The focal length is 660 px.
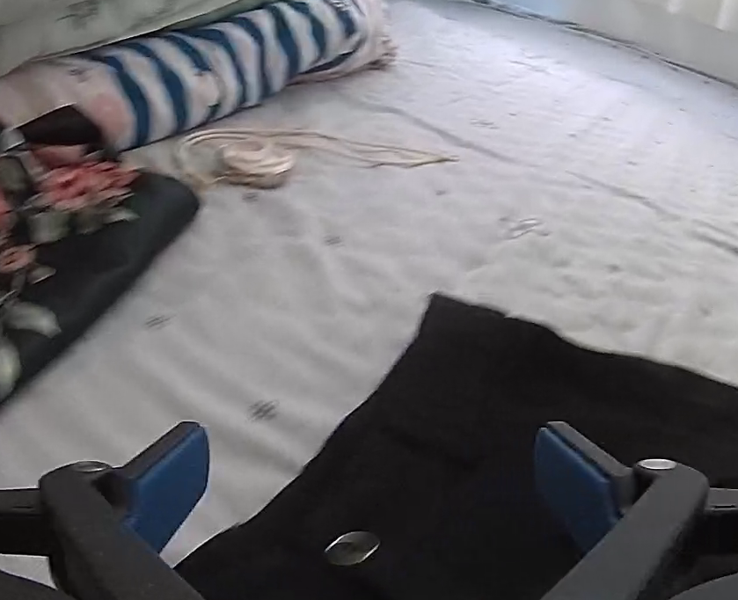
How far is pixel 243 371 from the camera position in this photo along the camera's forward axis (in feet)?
1.131

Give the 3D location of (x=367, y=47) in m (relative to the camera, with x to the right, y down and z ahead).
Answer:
(-0.003, -0.335, 0.830)

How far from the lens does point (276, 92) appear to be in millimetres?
744

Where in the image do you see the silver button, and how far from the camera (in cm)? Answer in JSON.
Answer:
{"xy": [351, 545], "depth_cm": 24.6}

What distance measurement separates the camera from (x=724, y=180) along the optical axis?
2.548 ft

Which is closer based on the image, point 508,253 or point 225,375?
point 225,375

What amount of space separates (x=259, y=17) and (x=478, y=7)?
1.139 m

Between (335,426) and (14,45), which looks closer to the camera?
(335,426)

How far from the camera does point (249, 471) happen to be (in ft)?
0.959

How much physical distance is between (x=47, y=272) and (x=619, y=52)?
149.7 centimetres

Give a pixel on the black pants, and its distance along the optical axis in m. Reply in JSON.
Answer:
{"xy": [468, 422], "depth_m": 0.318}

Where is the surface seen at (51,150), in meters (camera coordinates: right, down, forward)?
(-0.228, -0.105, 0.421)

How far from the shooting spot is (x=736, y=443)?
321 mm

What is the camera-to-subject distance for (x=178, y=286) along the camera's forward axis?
39.4 centimetres

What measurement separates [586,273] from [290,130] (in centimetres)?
32.0

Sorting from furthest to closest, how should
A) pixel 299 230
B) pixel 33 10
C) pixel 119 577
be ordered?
1. pixel 299 230
2. pixel 33 10
3. pixel 119 577

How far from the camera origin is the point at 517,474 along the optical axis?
29.7 cm

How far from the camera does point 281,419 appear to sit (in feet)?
1.060

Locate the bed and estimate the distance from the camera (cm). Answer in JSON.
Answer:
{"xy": [556, 193], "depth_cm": 61.3}

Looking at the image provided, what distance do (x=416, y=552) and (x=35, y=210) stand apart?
31.8cm
